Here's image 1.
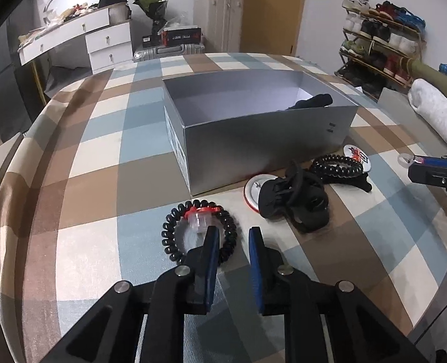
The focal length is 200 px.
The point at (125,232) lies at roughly 135mm from the camera.
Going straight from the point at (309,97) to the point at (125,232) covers 263mm.
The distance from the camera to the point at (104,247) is 125mm.
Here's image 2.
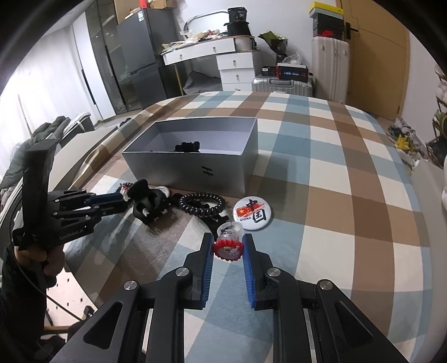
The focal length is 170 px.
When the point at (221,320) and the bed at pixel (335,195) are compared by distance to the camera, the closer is the point at (221,320).
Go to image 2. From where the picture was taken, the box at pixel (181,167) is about 202mm away.
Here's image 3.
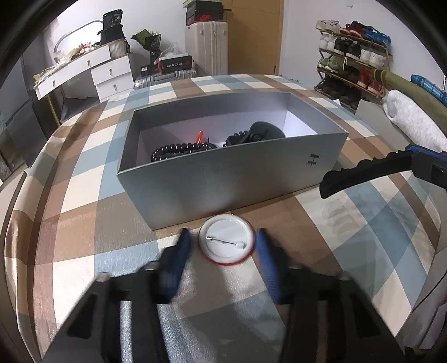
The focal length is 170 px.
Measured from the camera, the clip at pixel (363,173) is 80mm away.
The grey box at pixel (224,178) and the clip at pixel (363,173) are 92mm apart.
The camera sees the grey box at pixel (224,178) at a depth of 112mm.
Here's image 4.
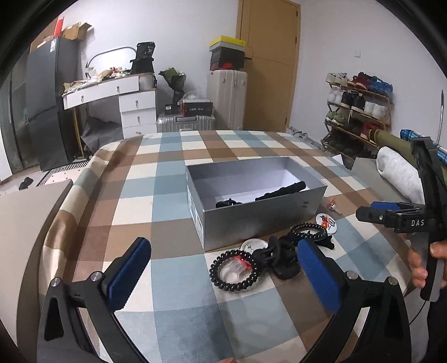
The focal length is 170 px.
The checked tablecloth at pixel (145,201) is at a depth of 261mm.
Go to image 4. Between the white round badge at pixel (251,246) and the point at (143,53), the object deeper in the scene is the point at (143,53).
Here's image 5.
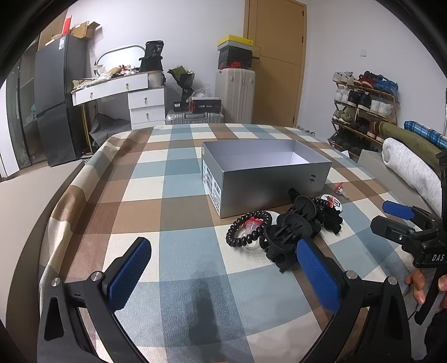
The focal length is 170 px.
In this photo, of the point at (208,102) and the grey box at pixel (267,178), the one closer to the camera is the grey box at pixel (267,178).
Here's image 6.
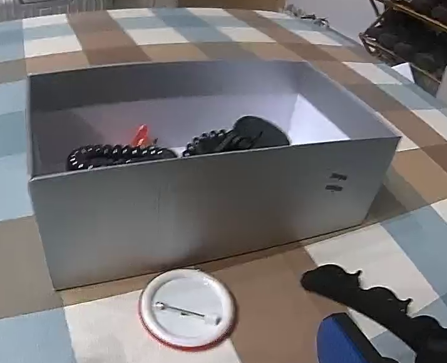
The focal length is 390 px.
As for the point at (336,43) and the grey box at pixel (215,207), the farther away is the point at (336,43).
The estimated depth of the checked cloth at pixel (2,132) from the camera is 249mm.
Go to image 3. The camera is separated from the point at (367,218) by 135mm.
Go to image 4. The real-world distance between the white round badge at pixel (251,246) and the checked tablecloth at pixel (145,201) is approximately 179mm.
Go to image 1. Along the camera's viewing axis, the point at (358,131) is 253mm out.
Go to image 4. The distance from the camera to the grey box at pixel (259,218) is 194mm.
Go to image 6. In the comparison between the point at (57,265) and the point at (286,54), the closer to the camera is the point at (57,265).
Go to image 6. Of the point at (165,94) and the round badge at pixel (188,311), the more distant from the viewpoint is the point at (165,94).
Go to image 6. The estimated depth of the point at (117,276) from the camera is 168mm.
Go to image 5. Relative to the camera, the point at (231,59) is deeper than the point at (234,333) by 1186mm.
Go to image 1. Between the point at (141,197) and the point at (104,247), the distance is 52mm.
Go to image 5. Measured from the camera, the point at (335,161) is 415mm away.
